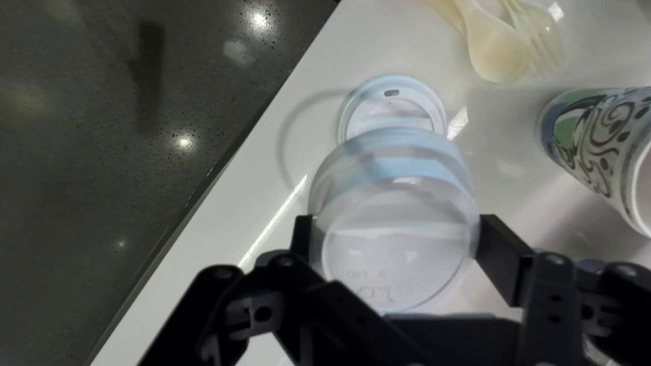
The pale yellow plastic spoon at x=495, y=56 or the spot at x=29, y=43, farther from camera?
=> The spot at x=29, y=43.
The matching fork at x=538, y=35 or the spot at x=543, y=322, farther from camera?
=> The matching fork at x=538, y=35.
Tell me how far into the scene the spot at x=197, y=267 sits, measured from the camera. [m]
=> 0.353 m.
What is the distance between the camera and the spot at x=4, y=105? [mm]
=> 1216 mm.
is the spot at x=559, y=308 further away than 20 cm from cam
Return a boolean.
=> False
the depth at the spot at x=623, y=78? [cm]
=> 29.1 cm.
